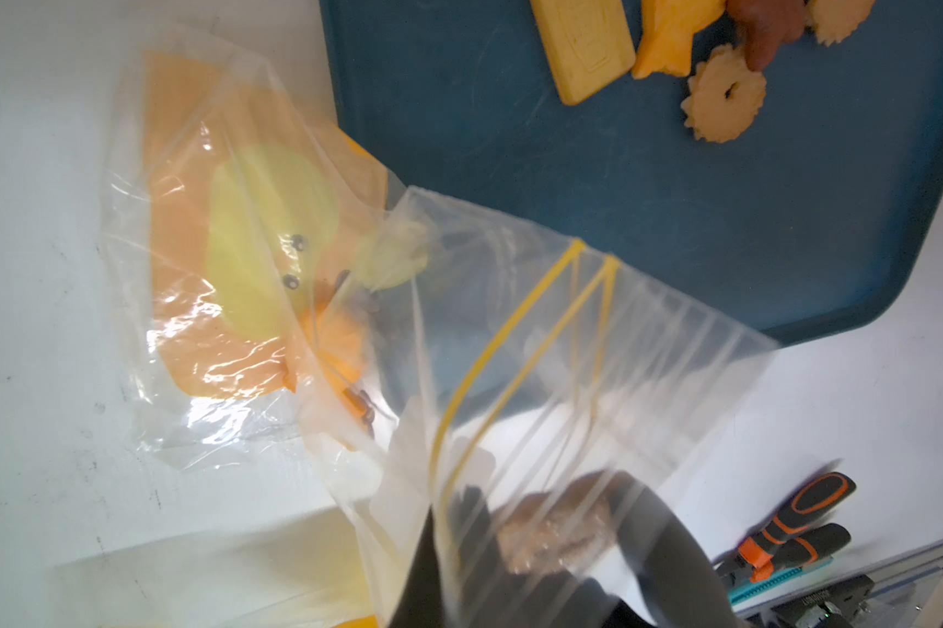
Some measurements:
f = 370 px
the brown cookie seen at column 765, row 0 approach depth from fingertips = 137 mm.
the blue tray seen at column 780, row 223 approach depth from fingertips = 156 mm.
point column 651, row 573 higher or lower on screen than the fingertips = Lower.
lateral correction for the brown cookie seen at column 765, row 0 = Right.
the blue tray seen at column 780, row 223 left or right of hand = Right.
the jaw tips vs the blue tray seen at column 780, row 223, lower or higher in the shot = Lower.
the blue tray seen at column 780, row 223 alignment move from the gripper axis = Right 196 mm / up 25 mm.
